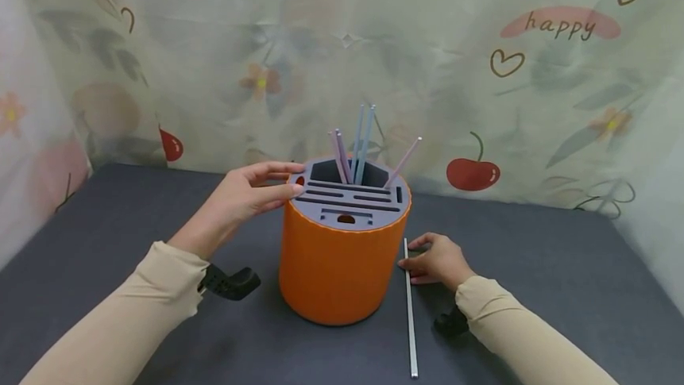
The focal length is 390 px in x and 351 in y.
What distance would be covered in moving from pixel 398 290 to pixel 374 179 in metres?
0.21

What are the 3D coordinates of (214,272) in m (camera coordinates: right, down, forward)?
(-0.129, 0.090, 0.411)

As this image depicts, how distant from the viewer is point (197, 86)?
25.45 inches

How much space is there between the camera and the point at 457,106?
66.6cm

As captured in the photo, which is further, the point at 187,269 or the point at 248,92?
the point at 248,92

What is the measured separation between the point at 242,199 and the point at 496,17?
18.26 inches

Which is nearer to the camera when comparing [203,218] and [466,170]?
[203,218]

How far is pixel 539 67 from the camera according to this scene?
0.60 m

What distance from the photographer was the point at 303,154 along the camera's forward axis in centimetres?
75.2

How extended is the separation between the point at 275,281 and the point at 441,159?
0.39 meters

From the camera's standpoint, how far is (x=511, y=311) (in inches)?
17.91

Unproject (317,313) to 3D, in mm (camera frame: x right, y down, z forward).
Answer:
(-32, 170, 524)

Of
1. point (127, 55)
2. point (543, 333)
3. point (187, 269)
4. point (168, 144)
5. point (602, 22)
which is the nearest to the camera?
point (187, 269)

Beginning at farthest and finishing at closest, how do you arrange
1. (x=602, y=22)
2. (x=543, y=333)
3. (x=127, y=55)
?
1. (x=127, y=55)
2. (x=602, y=22)
3. (x=543, y=333)

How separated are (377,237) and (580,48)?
46.5 centimetres

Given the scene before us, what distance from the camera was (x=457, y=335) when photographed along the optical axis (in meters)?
0.56

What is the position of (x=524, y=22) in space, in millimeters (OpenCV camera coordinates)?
(269, -277, 559)

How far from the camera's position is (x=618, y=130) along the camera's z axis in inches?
27.00

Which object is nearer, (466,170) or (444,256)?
(444,256)

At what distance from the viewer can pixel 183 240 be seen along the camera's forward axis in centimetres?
39.1

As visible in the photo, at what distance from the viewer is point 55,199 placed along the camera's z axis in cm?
65.5

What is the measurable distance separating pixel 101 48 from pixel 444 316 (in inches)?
28.36

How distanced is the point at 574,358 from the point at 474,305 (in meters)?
0.11
